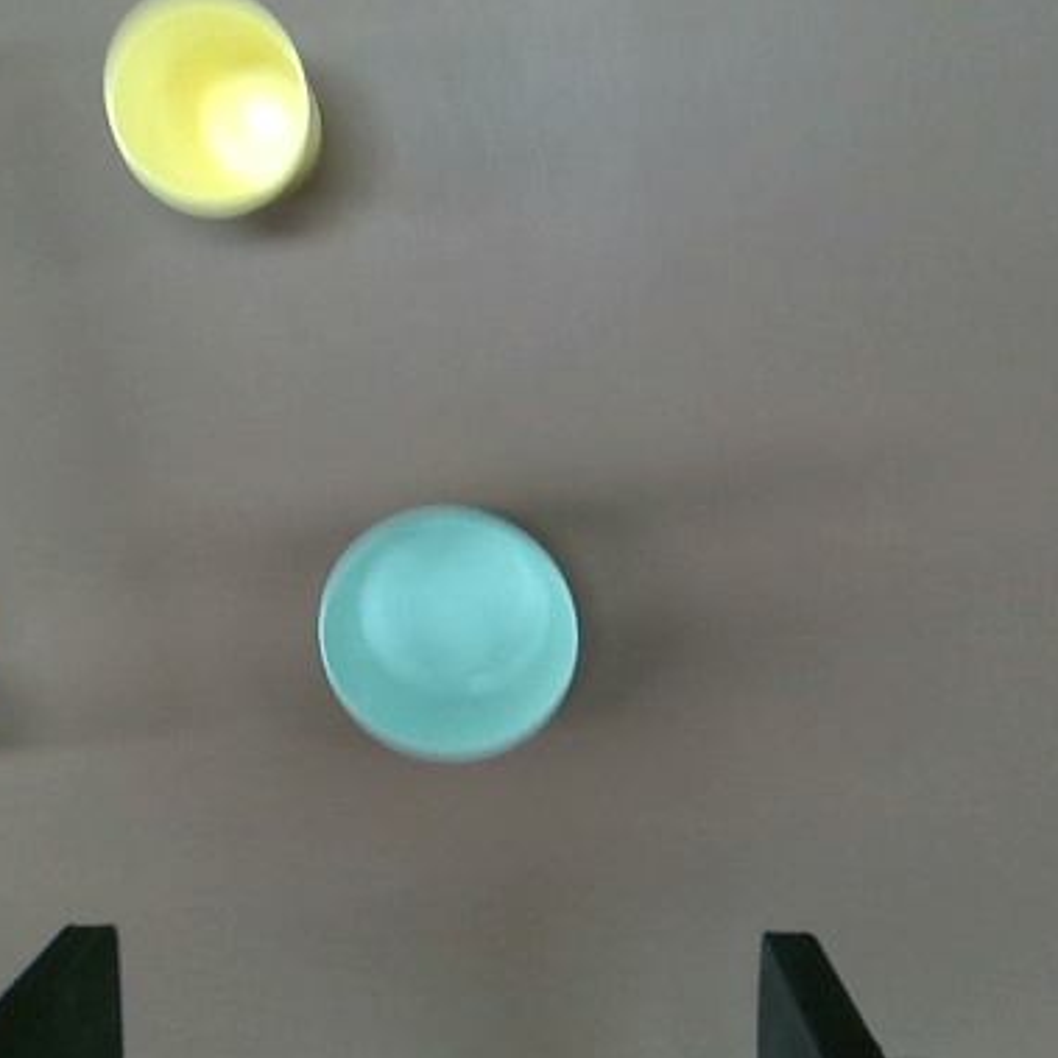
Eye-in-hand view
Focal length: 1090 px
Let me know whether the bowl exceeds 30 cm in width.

No.

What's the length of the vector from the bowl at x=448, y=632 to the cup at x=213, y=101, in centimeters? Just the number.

26.9

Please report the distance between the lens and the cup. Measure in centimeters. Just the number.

47.4

